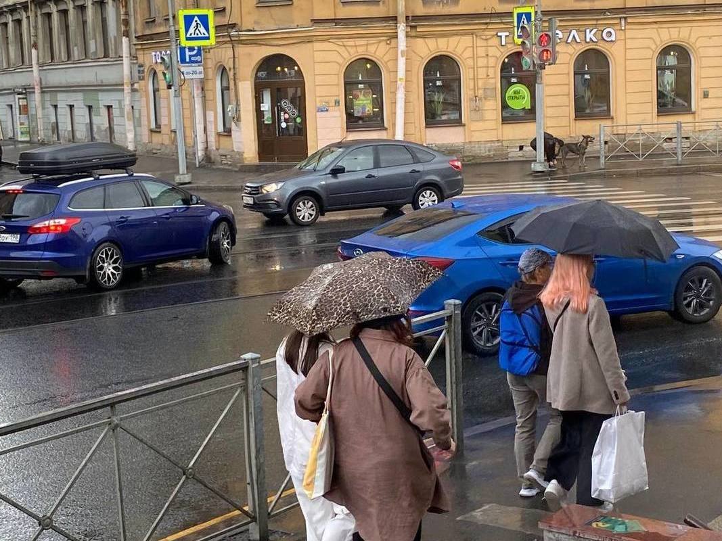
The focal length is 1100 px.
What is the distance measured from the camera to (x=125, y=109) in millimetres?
43280

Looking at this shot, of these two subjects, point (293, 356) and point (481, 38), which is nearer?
point (293, 356)

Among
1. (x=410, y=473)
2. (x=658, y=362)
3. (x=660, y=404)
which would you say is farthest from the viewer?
(x=658, y=362)

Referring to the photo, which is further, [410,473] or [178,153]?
[178,153]

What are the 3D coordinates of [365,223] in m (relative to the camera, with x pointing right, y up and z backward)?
(0.08, 0.92, -21.56)

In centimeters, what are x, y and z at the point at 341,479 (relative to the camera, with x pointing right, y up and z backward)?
(-8, -90, -472)

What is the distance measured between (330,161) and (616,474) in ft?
54.2

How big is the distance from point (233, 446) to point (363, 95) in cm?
2712

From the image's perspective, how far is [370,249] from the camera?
1123 centimetres

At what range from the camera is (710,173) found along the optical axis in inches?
1161

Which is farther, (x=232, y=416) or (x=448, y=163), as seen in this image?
(x=448, y=163)

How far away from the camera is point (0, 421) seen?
29.8ft

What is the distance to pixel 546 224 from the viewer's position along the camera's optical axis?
21.4ft

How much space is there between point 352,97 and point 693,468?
2817 cm

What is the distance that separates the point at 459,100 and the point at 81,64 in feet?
68.6

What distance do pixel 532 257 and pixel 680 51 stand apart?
105 feet

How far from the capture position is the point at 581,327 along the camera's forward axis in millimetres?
5957

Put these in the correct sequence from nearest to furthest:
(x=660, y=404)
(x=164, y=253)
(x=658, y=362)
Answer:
(x=660, y=404)
(x=658, y=362)
(x=164, y=253)

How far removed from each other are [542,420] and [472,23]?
2774cm

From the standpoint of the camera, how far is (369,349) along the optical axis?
4.59m

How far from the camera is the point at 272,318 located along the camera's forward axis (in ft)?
16.2

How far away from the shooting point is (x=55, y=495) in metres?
7.14

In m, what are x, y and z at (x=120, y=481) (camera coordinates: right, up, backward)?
(-1.24, -1.09, -5.68)
